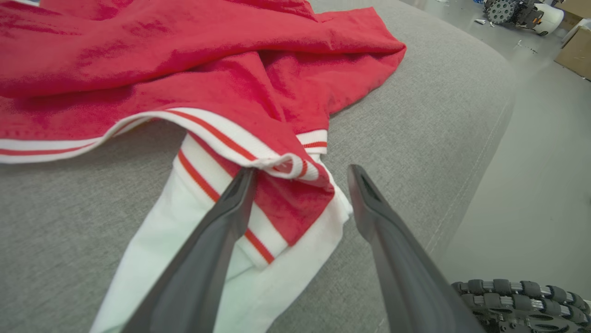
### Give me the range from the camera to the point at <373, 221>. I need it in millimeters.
75 millimeters.

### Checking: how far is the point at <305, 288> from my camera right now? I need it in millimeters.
110 millimeters.

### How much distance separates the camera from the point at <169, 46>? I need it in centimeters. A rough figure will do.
14 centimeters.

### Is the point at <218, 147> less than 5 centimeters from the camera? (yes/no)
No.

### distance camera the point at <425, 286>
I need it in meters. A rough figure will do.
0.06 meters.

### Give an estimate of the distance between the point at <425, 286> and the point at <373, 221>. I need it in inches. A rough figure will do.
1 inch.

